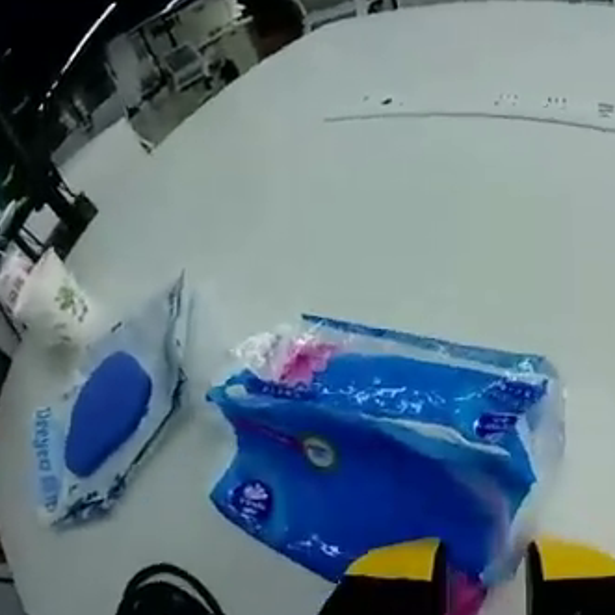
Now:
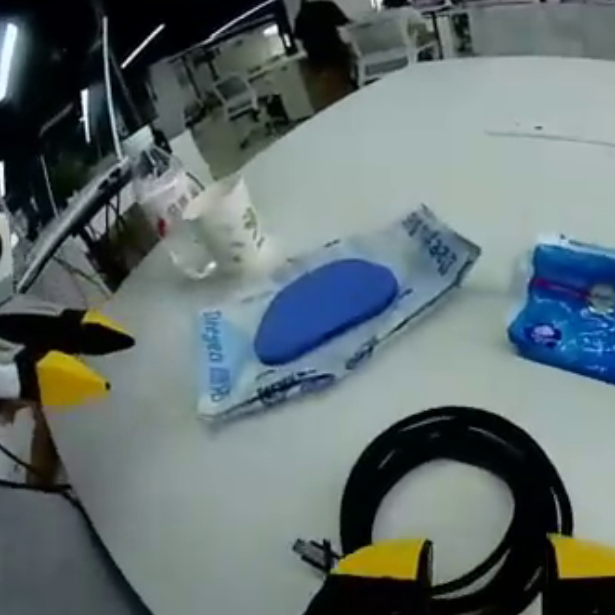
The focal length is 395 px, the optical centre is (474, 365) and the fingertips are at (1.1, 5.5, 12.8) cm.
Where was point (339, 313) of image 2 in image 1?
[112, 423]
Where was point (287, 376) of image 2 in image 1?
[82, 496]
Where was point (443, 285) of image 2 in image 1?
[167, 407]
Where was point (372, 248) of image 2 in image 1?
[144, 332]
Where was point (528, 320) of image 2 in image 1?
[238, 477]
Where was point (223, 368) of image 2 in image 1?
[52, 476]
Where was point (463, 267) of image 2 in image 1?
[176, 389]
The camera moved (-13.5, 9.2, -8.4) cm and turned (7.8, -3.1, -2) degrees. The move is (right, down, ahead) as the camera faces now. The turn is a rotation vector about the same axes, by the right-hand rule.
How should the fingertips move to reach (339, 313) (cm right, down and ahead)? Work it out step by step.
In image 1: (112, 423)
Lens distortion: too large to triangulate
Estimated depth ≈ 25.7 cm
Right of the camera ≈ -9.3 cm
Down from the camera ≈ -3.6 cm
Offset = (right, down, depth) − fingertips = (-9.3, -3.6, 25.7) − (1.1, 5.5, 12.8) = (-10.4, -9.1, 12.9) cm
Would closing now pinch that exact spot? no
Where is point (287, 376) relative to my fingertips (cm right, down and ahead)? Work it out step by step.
In image 1: (82, 496)
Lens distortion: too large to triangulate
Estimated depth ≈ 23.2 cm
Right of the camera ≈ -12.0 cm
Down from the camera ≈ 0.7 cm
Offset = (right, down, depth) − fingertips = (-12.0, 0.7, 23.2) − (1.1, 5.5, 12.8) = (-13.1, -4.8, 10.4) cm
Would closing now pinch that exact spot? no
